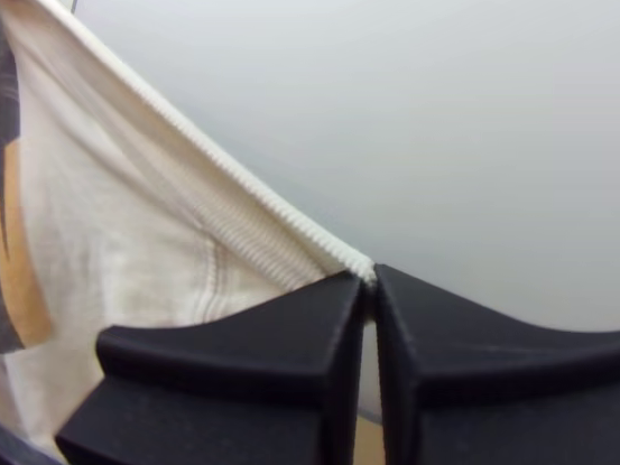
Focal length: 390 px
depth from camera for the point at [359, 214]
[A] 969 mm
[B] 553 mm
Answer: [B] 553 mm
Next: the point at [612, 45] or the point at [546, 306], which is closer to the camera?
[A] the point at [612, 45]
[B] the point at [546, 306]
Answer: [A] the point at [612, 45]
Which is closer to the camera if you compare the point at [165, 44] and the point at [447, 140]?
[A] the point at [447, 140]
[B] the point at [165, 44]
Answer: [A] the point at [447, 140]
